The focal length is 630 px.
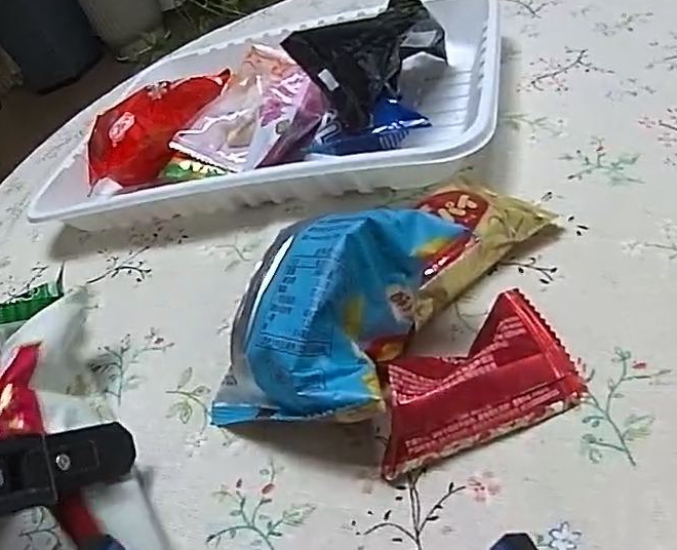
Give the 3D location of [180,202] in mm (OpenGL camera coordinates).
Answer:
(-81, 39, -315)

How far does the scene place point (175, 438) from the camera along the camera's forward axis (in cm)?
22.3

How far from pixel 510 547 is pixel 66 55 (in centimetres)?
260.5

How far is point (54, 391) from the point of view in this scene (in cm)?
22.3

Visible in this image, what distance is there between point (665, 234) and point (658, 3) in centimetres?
24.9

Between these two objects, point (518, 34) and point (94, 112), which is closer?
point (518, 34)

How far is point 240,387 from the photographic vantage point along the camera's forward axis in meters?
0.20

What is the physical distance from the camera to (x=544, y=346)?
18.9cm

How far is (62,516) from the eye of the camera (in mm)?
188

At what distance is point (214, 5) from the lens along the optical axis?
2061 mm

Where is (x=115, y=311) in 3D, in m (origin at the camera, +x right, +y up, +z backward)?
(-0.109, -0.016, -0.295)

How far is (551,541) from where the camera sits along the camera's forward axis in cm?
15.5

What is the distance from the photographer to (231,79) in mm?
388

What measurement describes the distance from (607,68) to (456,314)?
0.653 feet

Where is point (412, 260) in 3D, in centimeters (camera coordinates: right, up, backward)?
(2.4, 0.5, -20.1)

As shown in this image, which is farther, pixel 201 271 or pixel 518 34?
pixel 518 34

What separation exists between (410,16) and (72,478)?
265mm

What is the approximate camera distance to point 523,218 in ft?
0.78

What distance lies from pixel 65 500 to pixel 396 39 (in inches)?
9.79

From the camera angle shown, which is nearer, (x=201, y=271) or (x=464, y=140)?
(x=464, y=140)

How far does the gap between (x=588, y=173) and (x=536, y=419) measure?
129 millimetres

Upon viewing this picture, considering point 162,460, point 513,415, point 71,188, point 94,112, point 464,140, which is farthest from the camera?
point 94,112

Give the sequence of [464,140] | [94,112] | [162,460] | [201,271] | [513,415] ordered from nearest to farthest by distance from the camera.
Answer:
[513,415], [162,460], [464,140], [201,271], [94,112]
